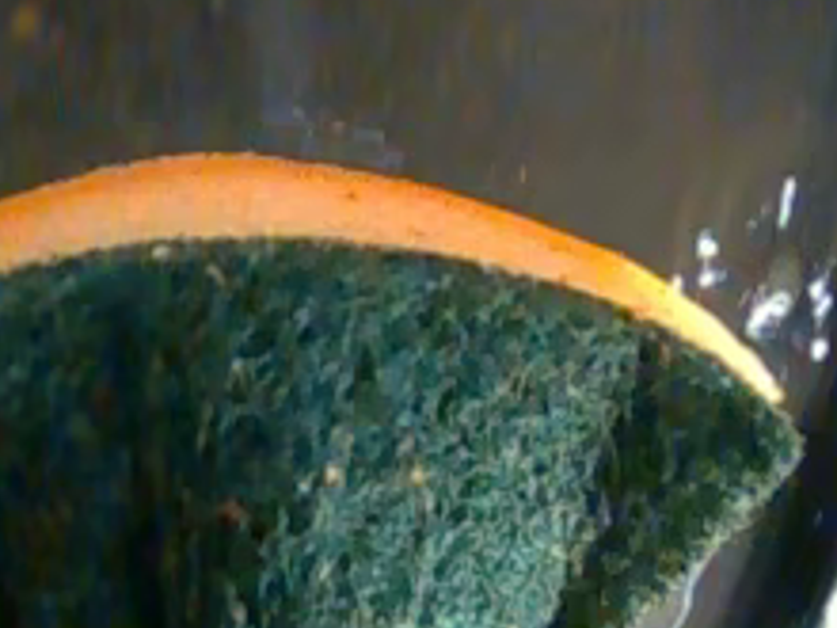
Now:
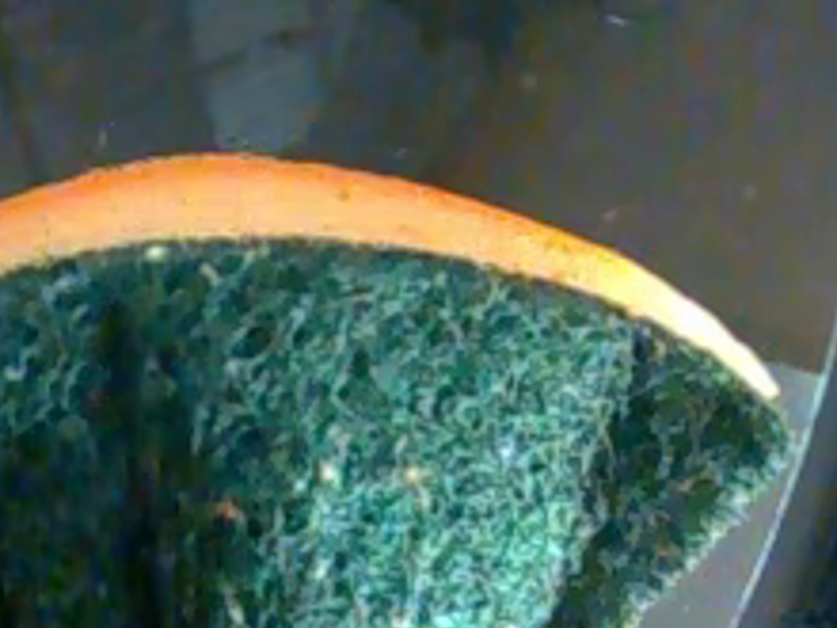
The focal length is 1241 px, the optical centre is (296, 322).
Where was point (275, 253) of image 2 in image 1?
moved
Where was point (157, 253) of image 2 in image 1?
moved
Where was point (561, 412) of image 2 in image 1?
moved
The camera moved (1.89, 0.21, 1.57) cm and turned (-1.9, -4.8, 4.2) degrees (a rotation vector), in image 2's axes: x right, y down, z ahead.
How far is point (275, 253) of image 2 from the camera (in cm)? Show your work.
Match in image 1: it moved, so can't triangulate
Depth ≈ 7.2 cm
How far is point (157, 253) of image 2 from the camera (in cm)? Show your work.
Match in image 1: it moved, so can't triangulate
Depth ≈ 7.2 cm
